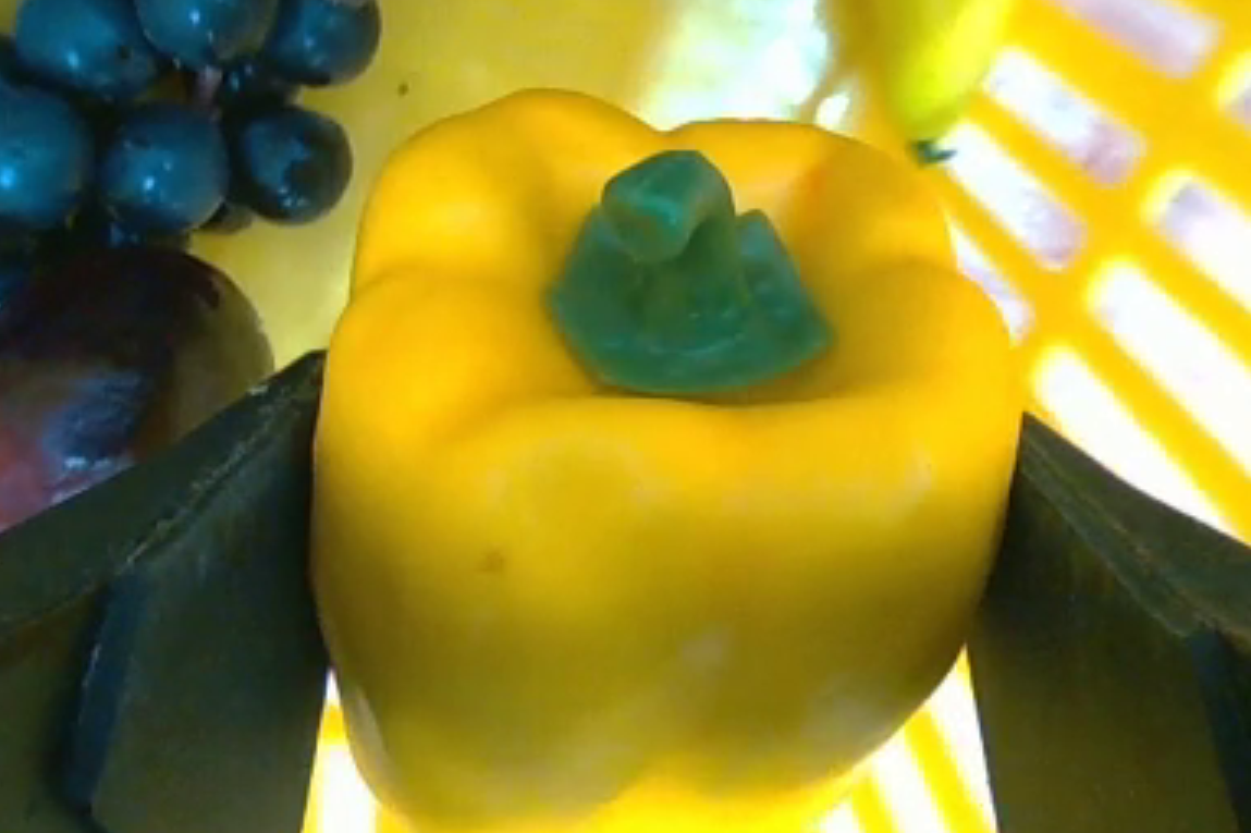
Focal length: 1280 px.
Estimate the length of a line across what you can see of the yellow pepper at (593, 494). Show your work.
True span ≈ 5.9 cm
Edge pixels: (315, 456), (995, 550)
Span in the image = √((995 − 315)² + (550 − 456)²) = 686 px
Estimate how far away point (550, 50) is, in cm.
21.5
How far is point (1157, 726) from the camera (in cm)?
8.4
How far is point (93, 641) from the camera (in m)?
0.077
